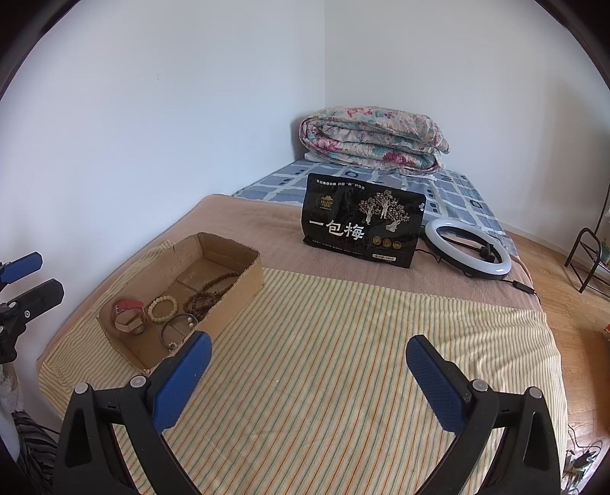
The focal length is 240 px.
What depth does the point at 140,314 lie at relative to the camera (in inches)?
11.93

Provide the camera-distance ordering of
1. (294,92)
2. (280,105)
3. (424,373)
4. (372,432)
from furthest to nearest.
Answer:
(294,92)
(280,105)
(372,432)
(424,373)

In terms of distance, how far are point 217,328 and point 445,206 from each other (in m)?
0.834

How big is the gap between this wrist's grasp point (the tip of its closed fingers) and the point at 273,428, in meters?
0.173

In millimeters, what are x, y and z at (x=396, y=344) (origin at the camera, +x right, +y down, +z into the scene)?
(128, 112, 302)

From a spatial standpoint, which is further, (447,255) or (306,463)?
(447,255)

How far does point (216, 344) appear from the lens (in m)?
0.304

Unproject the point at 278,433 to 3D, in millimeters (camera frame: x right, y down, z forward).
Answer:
(-31, 186, 210)

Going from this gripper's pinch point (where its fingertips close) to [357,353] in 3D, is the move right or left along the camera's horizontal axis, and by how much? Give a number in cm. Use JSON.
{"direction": "right", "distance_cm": 6.7}

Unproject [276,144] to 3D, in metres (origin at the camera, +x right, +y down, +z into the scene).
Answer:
(-0.139, -0.564, 0.986)

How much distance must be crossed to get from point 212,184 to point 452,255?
28.53 inches

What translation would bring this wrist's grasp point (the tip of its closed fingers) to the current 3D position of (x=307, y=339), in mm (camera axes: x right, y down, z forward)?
(0, 67, 185)

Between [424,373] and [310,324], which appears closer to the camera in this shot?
[424,373]

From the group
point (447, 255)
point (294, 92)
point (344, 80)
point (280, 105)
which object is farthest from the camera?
point (344, 80)

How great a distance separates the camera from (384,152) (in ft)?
3.285

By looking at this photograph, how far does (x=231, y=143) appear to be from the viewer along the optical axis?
0.722m

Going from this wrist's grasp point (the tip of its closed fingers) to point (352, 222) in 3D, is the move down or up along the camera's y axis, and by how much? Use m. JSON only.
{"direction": "up", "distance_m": 0.119}

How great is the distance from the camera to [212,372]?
0.884 feet

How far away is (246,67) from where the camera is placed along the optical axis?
61.9cm

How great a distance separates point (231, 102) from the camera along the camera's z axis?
0.642 meters

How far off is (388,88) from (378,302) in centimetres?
147.4

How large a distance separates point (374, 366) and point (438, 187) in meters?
0.948

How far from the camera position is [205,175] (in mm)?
663

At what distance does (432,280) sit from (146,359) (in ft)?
1.679

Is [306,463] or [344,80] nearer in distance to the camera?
[306,463]

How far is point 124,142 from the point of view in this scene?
36.6cm

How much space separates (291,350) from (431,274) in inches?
12.28
